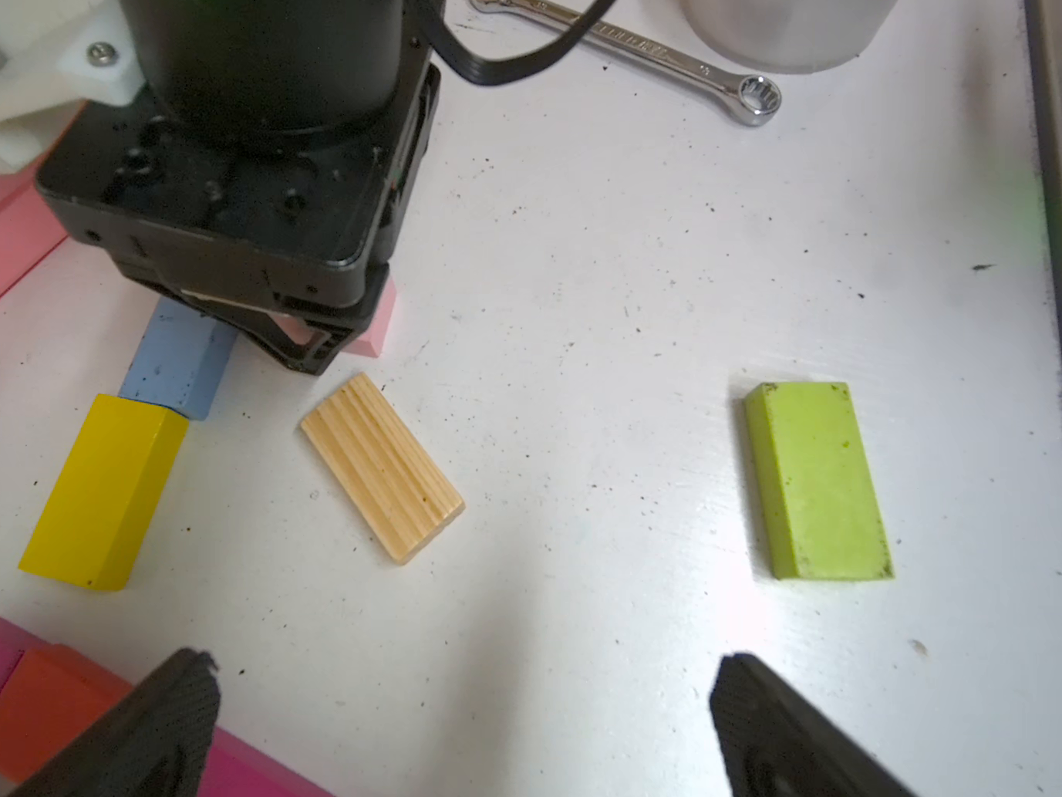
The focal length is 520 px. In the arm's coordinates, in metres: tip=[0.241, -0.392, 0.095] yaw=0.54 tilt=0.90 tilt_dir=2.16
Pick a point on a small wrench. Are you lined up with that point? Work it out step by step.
Small wrench: pixel (750, 95)
Spot straight below the gripper: (483, 659)
Error right in the image ≈ 0.127 m
Error up in the image ≈ 0.215 m
Image right, in the arm's axes = (cos(yaw), sin(yaw)) = (cos(0.54), sin(0.54)) = (0.858, 0.514)
Image up, in the arm's axes = (-sin(yaw), cos(yaw)) = (-0.514, 0.858)
Move = error right × image right + error up × image up = 0.127 × (0.858, 0.514) + 0.215 × (-0.514, 0.858) = (-0.002, 0.250) m
Goal = tip + move = (0.241, -0.392) + (-0.002, 0.250) = (0.239, -0.142) m
Distance to move = √((-0.002)² + 0.250²) = 0.250 m
Lined up (within 0.02 m)? 0.250 ≥ 0.02, so no
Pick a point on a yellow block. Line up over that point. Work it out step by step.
Yellow block: pixel (112, 481)
Spot straight below the gripper: (483, 659)
Error right in the image ≈ -0.128 m
Error up in the image ≈ 0.053 m
Image right, in the arm's axes = (cos(yaw), sin(yaw)) = (cos(0.54), sin(0.54)) = (0.858, 0.514)
Image up, in the arm's axes = (-sin(yaw), cos(yaw)) = (-0.514, 0.858)
Move = error right × image right + error up × image up = -0.128 × (0.858, 0.514) + 0.053 × (-0.514, 0.858) = (-0.137, -0.020) m
Goal = tip + move = (0.241, -0.392) + (-0.137, -0.020) = (0.104, -0.412) m
Distance to move = √((-0.137)² + (-0.020)²) = 0.138 m
Lined up already (within 0.02 m)? 0.138 ≥ 0.02, so no
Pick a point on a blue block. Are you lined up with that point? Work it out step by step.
Blue block: pixel (184, 349)
Spot straight below the gripper: (483, 659)
Error right in the image ≈ -0.110 m
Error up in the image ≈ 0.100 m
Image right, in the arm's axes = (cos(yaw), sin(yaw)) = (cos(0.54), sin(0.54)) = (0.858, 0.514)
Image up, in the arm's axes = (-sin(yaw), cos(yaw)) = (-0.514, 0.858)
Move = error right × image right + error up × image up = -0.110 × (0.858, 0.514) + 0.100 × (-0.514, 0.858) = (-0.146, 0.029) m
Goal = tip + move = (0.241, -0.392) + (-0.146, 0.029) = (0.095, -0.363) m
Distance to move = √((-0.146)² + 0.029²) = 0.149 m
Lined up (within 0.02 m)? 0.149 ≥ 0.02, so no
